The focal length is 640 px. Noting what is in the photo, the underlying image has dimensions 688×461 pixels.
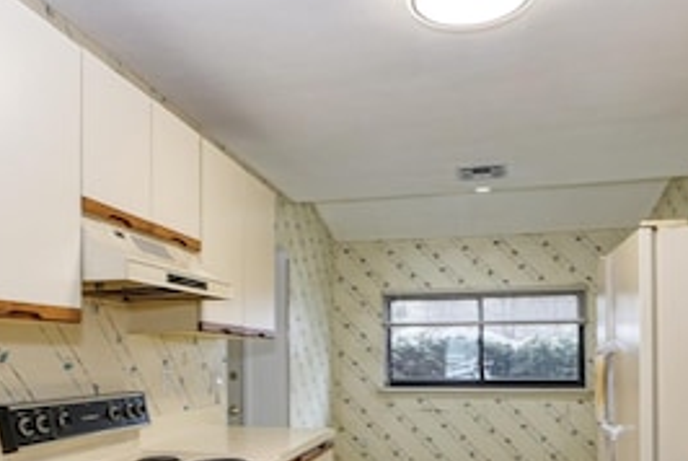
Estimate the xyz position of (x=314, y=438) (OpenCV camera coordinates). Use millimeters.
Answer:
(-137, 932, 2726)

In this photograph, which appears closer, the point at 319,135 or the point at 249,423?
the point at 319,135

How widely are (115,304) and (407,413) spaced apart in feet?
12.7

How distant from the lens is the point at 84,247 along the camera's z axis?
5.93 ft

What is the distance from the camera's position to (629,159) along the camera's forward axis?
4010 millimetres

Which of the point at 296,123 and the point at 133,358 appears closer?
the point at 133,358

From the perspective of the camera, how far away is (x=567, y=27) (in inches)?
96.7

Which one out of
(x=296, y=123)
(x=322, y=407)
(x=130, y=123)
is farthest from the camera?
(x=322, y=407)

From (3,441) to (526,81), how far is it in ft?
7.93

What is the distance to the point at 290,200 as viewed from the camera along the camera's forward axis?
4829mm

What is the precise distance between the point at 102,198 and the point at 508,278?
4.46m

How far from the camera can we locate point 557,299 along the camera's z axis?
572cm

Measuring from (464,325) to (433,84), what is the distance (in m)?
3.37

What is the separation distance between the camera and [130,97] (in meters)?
2.13

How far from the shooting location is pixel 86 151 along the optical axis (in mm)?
1867

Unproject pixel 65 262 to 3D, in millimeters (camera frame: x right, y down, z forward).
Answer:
(-760, 99, 1716)

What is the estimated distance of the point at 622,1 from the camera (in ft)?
7.54

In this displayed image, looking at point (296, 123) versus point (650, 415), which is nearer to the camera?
point (650, 415)

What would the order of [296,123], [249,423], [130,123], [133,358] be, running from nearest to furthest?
[130,123], [133,358], [296,123], [249,423]

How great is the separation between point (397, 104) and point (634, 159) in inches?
67.3

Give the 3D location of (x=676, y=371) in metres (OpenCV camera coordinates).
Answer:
(1.10, 0.49, 2.16)

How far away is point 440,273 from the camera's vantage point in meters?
5.91

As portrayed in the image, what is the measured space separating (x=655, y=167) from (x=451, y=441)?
2829mm
